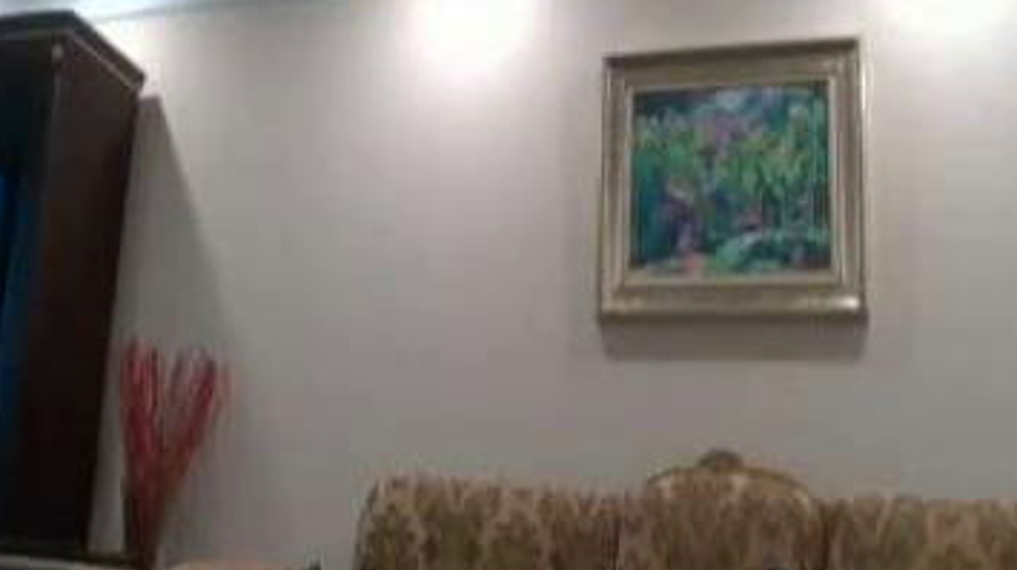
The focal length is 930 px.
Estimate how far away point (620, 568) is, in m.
2.37
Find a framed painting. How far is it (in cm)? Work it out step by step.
Pixel: (731, 147)
Edges: (603, 179), (860, 179)
Span in pixels = 860 - 603 = 257 px
Real span ≈ 74.8 cm
Depth = focal length · real span / span in pixels = 930 · 74.8 / 257 = 270.7 cm
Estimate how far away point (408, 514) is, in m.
2.56
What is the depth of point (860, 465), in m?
2.51
